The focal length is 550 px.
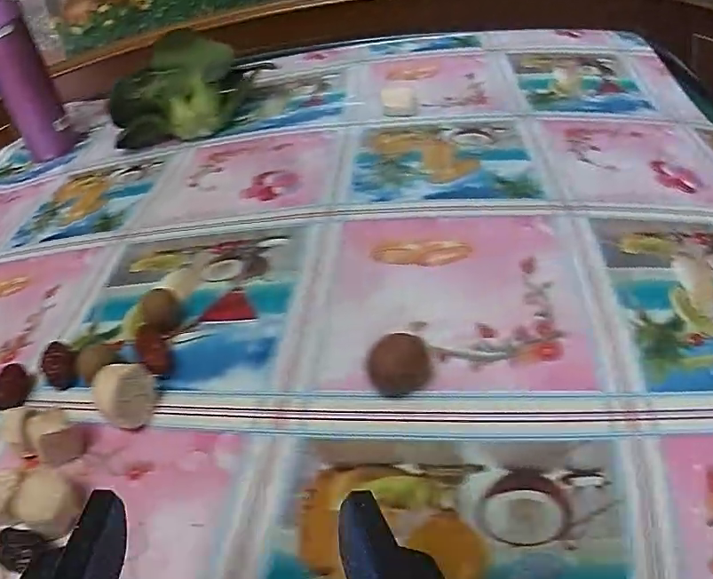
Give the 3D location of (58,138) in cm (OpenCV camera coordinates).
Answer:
(-32.8, -18.4, 54.2)

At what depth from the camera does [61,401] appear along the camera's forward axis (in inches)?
9.35

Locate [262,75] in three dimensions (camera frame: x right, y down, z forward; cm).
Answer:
(-9.5, -24.3, 58.1)

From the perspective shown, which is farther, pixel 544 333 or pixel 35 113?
pixel 35 113

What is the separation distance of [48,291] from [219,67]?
0.877ft

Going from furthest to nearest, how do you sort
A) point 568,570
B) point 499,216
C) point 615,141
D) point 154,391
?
point 615,141 → point 499,216 → point 154,391 → point 568,570

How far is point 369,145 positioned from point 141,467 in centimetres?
29.4

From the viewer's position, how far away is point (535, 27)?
1.188 m

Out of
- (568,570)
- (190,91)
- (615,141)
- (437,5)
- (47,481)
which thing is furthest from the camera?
(437,5)

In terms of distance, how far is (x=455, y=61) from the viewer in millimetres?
525

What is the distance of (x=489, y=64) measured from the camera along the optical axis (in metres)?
0.510

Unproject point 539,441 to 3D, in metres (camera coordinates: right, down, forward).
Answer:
(0.071, 0.054, 0.194)

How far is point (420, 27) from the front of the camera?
1.208 meters

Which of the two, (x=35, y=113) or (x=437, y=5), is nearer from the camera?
(x=35, y=113)

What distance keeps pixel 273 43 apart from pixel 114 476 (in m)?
1.246

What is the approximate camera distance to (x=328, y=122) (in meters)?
0.459

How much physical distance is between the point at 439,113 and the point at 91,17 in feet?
4.083

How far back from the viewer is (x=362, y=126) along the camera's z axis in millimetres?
442

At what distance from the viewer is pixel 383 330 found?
0.251 m

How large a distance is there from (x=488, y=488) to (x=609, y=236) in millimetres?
174

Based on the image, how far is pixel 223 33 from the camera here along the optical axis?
122.3 cm

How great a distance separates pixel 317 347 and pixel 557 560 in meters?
0.139

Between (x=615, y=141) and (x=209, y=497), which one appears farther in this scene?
(x=615, y=141)
